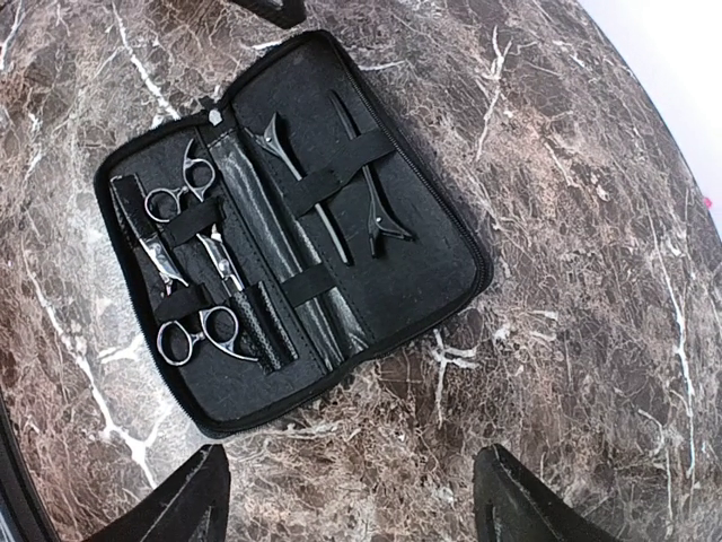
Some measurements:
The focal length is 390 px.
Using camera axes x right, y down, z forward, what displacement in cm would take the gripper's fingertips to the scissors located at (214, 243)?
(-8.8, -7.0, 14.5)

